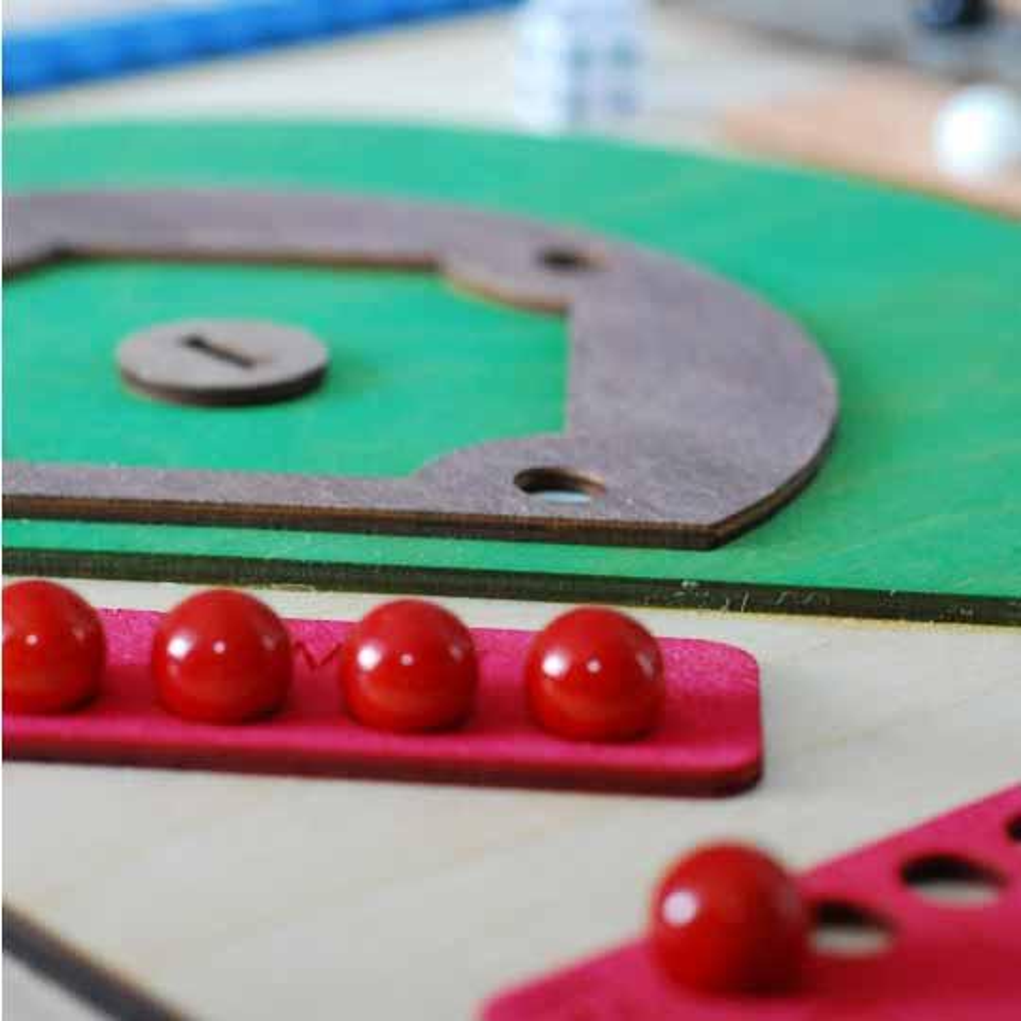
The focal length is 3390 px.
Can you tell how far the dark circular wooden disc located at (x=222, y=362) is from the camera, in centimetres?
It's about 43 centimetres away.
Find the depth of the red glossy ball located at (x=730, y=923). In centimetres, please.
Close to 29 centimetres.
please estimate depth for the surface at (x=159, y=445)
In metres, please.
Estimated at 0.40 metres.
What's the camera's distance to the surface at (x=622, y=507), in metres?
0.38 metres.
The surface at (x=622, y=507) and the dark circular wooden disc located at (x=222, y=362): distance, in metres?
Roughly 0.07 metres.
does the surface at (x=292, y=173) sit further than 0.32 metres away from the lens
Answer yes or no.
yes
